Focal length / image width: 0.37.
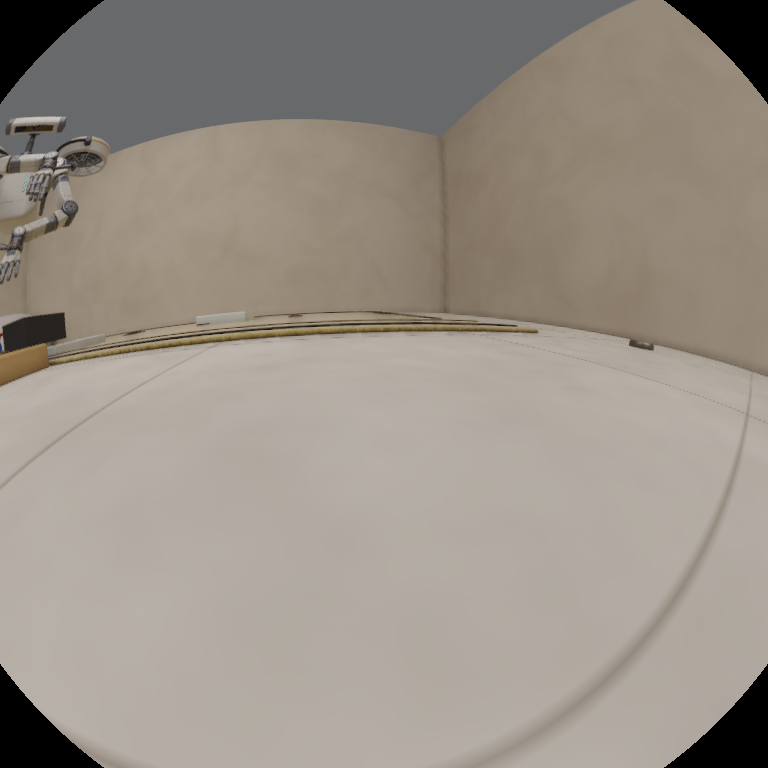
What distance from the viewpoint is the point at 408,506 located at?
75 mm

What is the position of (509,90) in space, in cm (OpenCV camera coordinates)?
(84.2, -196.9, 105.2)

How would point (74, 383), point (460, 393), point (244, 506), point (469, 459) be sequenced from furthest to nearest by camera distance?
point (74, 383), point (460, 393), point (469, 459), point (244, 506)

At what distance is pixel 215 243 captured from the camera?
177.4 cm

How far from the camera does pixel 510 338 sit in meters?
0.523

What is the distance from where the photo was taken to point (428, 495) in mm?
80

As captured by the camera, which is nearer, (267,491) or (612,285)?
(267,491)

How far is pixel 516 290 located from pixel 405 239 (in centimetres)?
110.7

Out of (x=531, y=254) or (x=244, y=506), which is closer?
(x=244, y=506)

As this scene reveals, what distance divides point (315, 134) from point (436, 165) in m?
1.120

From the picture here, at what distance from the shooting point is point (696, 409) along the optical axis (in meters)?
0.128

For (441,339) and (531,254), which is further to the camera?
(531,254)

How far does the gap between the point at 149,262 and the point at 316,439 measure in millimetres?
2607

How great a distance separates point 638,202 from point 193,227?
109.69 inches

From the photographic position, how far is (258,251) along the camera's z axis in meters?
1.900

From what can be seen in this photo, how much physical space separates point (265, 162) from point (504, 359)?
8.191ft

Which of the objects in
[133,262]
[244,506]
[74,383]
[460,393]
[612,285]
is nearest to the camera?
[244,506]

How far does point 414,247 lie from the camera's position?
2238 mm

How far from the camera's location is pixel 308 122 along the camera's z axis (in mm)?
1661

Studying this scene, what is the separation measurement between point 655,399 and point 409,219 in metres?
2.451

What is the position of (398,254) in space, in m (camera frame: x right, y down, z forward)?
(0.121, -1.078, 2.218)

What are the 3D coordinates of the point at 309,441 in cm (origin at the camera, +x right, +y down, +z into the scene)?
(-3.1, 2.4, 11.4)

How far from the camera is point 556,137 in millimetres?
927
